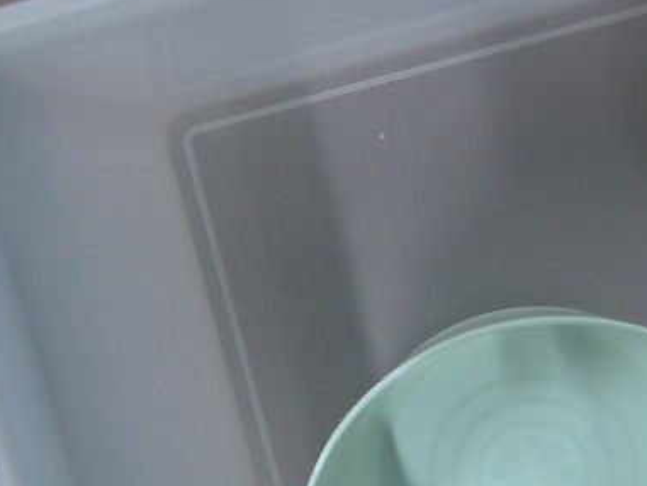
> How far off is the spot at pixel (x=337, y=116) from whoever took this picture?
~22.6 cm
> How far off is the spot at pixel (x=133, y=99) from whoever took this picture?
~22.6 cm
> How far off is the spot at pixel (x=462, y=483) from whoever took this picture?
~23.0 cm
> How far off is the spot at pixel (x=547, y=422) from whoever took this picture?
~22.3 cm
